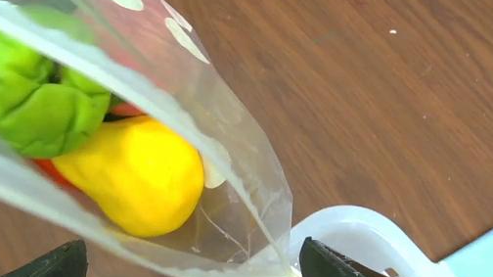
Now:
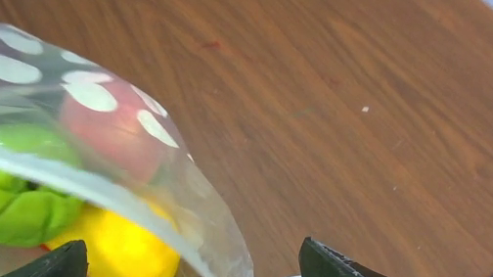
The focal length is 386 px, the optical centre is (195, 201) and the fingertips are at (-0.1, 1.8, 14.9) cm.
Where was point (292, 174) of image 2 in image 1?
[315, 105]
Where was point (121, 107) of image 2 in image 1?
[148, 9]
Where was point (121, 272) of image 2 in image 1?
[139, 204]
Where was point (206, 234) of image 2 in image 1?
[249, 161]
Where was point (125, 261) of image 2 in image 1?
[145, 191]
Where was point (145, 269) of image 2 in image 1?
[166, 201]
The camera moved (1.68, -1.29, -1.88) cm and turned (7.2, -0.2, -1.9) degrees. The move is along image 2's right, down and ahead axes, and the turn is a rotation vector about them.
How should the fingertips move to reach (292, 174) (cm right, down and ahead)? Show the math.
Match in image 1: (315, 105)
Lens distortion: small
Without the rotation = (315, 105) rotated by (-7.2, 0.2, 1.9) degrees = (316, 159)
Disparity in x = 316 - 292 = 24 px
Pixels from centre = 316 - 195 = 121 px
Depth = (focal length * move right - pixels from centre * move ahead) / disparity = (386 * 1.68 - 121 * (-1.88)) / 24 = (648.48 - (-227.48)) / 24 = 875.96 / 24 = 36.5 cm
Right of the camera = (x - centre x) * depth / focal length = (292 - 195) * 36.5 / 386 = 9.2 cm
Down from the camera = (y - centre y) * depth / focal length = (174 - 201) * 36.5 / 386 = -2.6 cm
From the fingertips = (right, down, depth) - fingertips = (9.2, -2.6, 36.5) - (-0.1, 1.8, 14.9) = (9.3, -4.4, 21.6) cm
Between the fingers? no
